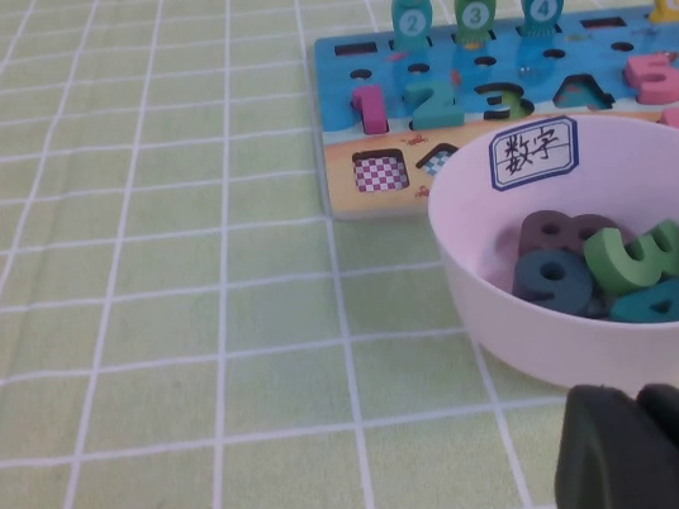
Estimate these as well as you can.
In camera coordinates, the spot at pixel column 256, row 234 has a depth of 345 mm.
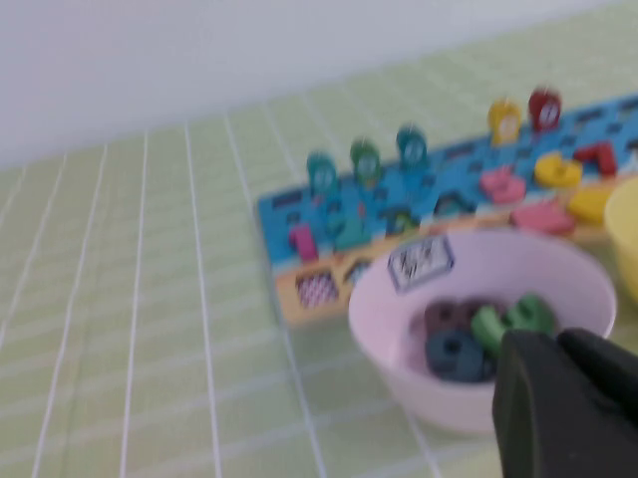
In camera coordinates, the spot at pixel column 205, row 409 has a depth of 324 mm.
